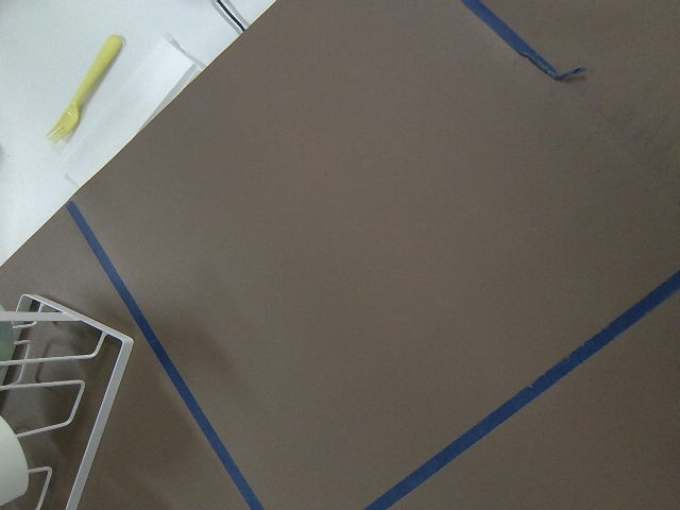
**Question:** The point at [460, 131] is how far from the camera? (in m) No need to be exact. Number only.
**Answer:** 0.40

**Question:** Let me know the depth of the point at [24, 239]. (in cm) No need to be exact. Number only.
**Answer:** 62

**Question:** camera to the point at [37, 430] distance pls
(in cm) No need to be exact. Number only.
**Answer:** 43

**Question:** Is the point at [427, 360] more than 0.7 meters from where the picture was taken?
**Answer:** no

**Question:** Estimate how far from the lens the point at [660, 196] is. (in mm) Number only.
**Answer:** 352

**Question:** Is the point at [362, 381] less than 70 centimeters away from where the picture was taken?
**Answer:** yes

